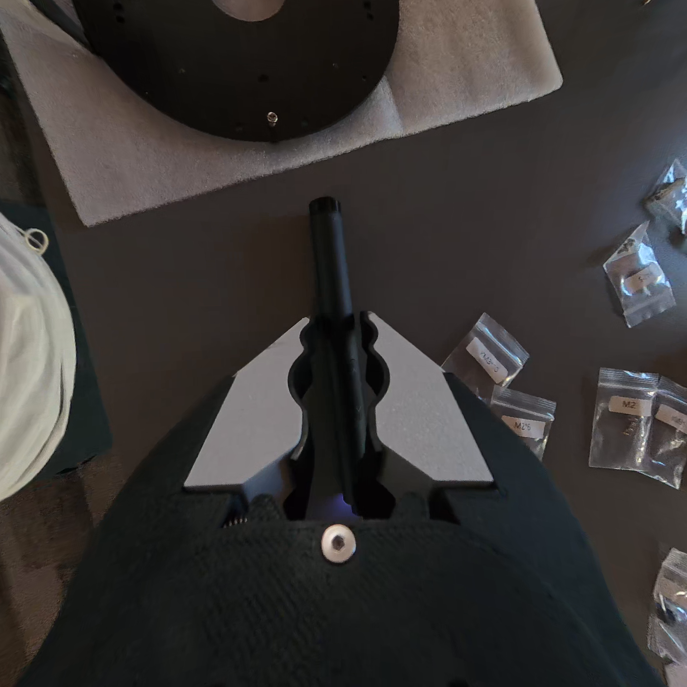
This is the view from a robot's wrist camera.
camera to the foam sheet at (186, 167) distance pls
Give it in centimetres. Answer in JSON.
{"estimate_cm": 14.5}
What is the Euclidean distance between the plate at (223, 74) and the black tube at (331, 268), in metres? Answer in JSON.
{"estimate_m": 0.108}
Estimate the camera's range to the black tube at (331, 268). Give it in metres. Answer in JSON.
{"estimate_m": 0.143}
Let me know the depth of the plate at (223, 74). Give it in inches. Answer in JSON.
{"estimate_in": 5.6}
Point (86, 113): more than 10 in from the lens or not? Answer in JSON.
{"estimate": false}
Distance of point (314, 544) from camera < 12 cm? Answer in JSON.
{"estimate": true}
